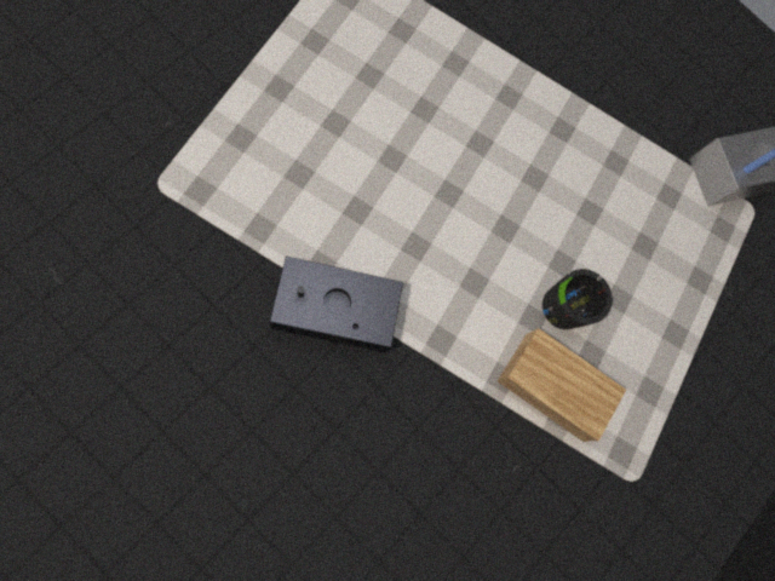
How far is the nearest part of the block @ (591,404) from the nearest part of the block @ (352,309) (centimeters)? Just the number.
8
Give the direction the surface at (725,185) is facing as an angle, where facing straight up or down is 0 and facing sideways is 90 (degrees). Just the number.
90
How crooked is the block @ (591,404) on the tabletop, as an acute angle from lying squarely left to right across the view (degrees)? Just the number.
34
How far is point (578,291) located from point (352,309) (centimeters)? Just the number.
16
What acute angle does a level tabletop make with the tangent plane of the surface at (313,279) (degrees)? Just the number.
0
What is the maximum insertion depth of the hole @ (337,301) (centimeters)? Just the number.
1
